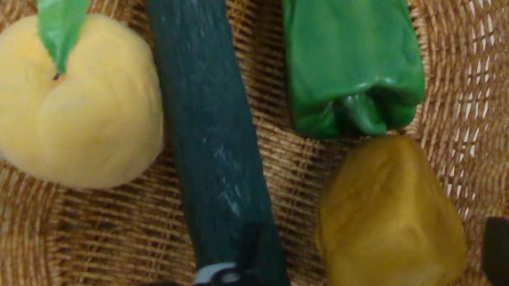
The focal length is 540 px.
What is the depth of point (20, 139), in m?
0.217
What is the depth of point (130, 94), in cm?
22.6
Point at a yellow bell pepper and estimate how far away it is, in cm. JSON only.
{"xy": [392, 232], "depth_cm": 21.3}
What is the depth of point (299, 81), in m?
0.242
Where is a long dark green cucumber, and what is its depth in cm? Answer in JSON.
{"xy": [203, 117], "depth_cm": 22.7}
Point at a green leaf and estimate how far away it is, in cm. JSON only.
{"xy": [63, 11], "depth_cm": 22.2}
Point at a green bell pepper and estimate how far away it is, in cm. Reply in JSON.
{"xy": [350, 45], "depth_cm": 24.1}
